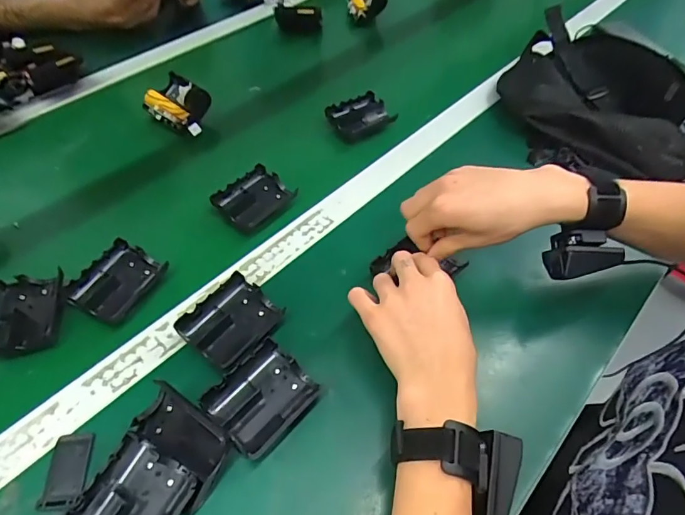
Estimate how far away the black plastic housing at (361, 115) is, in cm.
63.3
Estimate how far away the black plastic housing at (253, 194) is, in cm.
52.9
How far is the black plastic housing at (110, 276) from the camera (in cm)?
45.5
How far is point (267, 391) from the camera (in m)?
0.363
